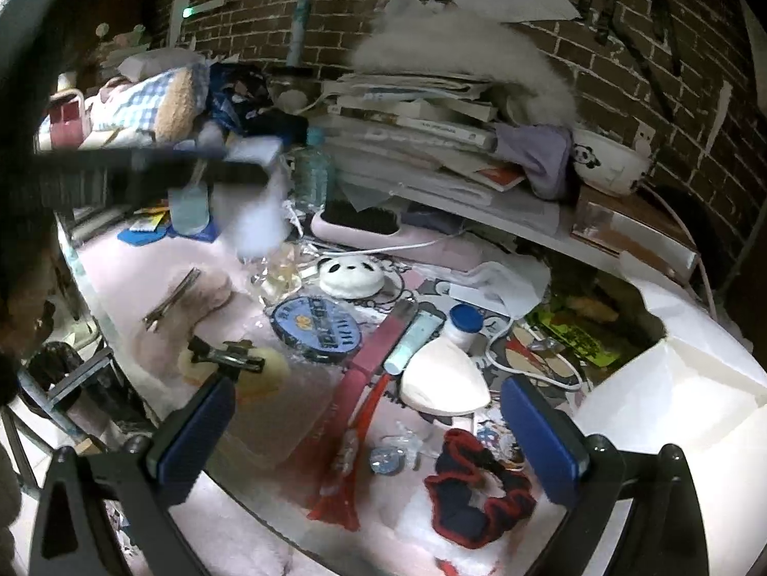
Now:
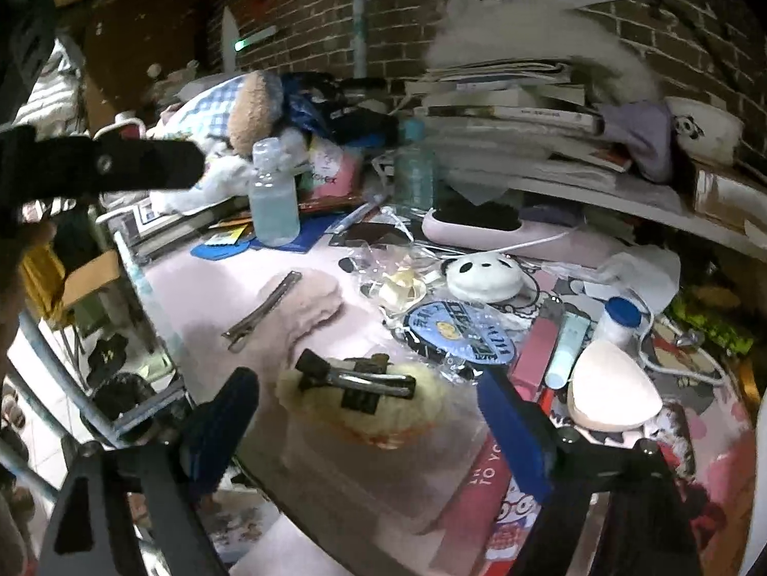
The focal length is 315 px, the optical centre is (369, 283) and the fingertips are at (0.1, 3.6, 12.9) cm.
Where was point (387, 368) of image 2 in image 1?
[248, 350]
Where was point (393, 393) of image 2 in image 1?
[249, 368]
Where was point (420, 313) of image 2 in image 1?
[286, 306]
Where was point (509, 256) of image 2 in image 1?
[380, 257]
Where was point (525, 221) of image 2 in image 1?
[404, 226]
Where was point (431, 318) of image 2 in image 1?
[293, 312]
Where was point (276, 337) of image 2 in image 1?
[180, 321]
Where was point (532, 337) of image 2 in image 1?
[378, 331]
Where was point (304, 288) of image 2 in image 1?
[201, 283]
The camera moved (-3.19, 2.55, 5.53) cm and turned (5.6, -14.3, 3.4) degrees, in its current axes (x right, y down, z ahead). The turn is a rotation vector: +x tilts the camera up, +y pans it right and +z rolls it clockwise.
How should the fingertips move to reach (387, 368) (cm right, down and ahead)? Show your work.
In image 1: (248, 350)
Lens distortion: too large to triangulate
Depth by eye ≈ 12.8 cm
Right of the camera = (x − centre x) × depth / focal length = (387 − 369) × 12.8 / 315 = 0.7 cm
Down from the camera = (y − centre y) × depth / focal length = (368 − 283) × 12.8 / 315 = 3.5 cm
Offset = (right, down, depth) − fingertips = (0.7, 3.5, 12.8) − (0.1, 3.6, 12.9) = (0.6, -0.1, -0.1) cm
Between the fingers? yes
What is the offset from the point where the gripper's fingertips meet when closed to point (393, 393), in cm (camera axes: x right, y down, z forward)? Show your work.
In image 1: (249, 368)
Lens distortion: too large to triangulate
Depth by eye ≈ 11.3 cm
Right of the camera ≈ 0.9 cm
Down from the camera ≈ 4.1 cm
Offset = (right, down, depth) − fingertips = (0.9, 4.1, 11.3) − (0.1, 3.6, 12.9) = (0.8, 0.5, -1.6) cm
Between the fingers? yes
